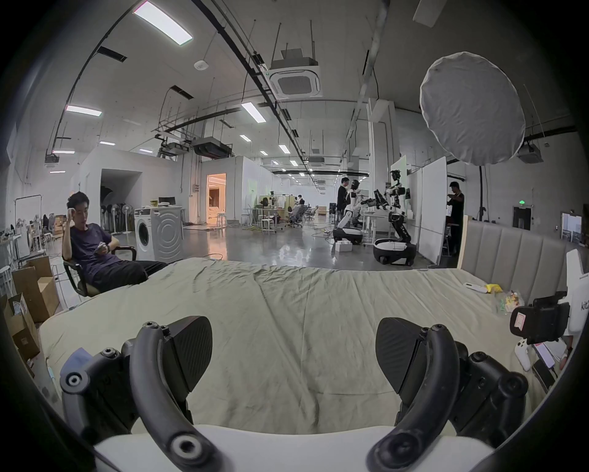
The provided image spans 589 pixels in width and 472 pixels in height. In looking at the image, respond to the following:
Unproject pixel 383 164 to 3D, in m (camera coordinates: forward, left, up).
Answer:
(5.283, -3.083, 2.522)

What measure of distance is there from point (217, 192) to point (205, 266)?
7.128 m

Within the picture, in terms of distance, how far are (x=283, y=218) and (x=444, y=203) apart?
220.22 inches

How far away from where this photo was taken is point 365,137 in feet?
19.880

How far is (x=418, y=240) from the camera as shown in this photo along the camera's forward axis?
119.49 inches

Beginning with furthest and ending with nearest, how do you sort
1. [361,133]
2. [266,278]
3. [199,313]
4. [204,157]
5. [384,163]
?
[204,157] → [361,133] → [384,163] → [266,278] → [199,313]

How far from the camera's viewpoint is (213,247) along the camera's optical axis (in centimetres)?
366.3

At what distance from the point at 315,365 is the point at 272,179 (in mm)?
7819

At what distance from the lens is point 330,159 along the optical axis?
7.380m

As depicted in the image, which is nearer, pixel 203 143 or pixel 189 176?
pixel 203 143

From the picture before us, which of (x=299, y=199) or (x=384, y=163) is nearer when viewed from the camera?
(x=384, y=163)

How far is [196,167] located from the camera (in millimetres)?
6613

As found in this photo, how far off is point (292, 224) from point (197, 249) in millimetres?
4005

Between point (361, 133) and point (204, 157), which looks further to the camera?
point (204, 157)

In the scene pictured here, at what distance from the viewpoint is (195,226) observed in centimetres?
634.8

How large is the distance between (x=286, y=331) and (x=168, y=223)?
248.4 centimetres

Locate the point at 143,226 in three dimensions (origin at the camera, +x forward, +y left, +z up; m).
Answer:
(1.905, 2.176, 0.142)

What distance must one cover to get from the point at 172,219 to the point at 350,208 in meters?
3.593

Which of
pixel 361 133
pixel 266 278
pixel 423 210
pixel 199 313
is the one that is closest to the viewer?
pixel 199 313

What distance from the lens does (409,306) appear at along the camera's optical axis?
0.560 meters

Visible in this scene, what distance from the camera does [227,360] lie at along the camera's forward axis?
1.083 ft

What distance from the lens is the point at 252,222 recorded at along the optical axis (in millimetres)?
6957

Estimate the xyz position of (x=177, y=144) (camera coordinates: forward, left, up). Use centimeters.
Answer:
(556.9, 487.5, 384.3)
